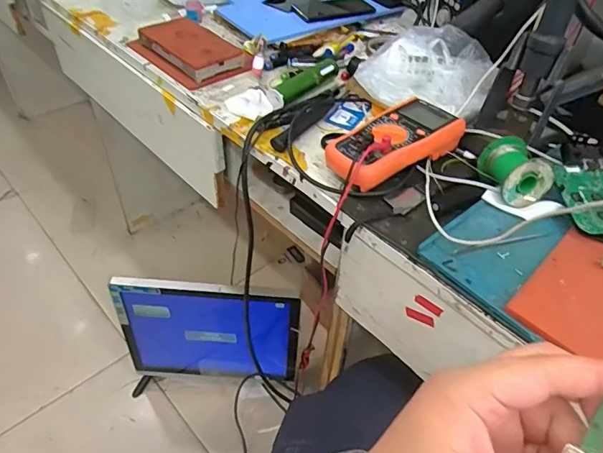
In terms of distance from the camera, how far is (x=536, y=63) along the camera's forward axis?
578 millimetres

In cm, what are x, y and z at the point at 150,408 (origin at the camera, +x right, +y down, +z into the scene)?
(-39.1, 47.1, 122.2)

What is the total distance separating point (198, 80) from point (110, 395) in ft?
2.874

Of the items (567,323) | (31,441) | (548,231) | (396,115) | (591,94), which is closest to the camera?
(567,323)

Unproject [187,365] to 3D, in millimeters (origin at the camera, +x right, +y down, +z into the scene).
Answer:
(-284, 347, 1178)

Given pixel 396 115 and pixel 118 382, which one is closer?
pixel 396 115

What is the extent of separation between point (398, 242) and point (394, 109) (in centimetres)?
21.1

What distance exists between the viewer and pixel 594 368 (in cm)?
20.8

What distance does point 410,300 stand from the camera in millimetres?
555

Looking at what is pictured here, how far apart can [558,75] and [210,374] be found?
3.298ft

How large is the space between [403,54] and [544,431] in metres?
0.630

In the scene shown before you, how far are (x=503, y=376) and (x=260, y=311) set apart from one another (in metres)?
1.039

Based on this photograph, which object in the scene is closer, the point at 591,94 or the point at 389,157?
the point at 389,157

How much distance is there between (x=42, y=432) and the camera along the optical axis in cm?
114.8

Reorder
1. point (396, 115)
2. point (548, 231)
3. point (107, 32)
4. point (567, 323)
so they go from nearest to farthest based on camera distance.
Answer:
point (567, 323)
point (548, 231)
point (396, 115)
point (107, 32)

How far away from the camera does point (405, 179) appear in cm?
58.9

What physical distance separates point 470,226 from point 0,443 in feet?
3.926

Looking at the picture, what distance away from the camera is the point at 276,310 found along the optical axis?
126.5 centimetres

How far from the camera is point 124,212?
153.4cm

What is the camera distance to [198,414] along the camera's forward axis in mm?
1232

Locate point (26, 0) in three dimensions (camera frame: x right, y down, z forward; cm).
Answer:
(-64.0, -52.7, 110.5)

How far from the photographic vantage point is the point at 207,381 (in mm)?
1207

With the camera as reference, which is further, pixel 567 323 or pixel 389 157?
pixel 389 157
